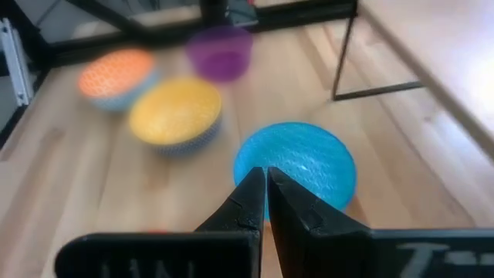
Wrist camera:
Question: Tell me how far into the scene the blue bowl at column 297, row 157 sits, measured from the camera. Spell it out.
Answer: twenty-seven centimetres

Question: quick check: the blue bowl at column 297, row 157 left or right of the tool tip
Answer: right

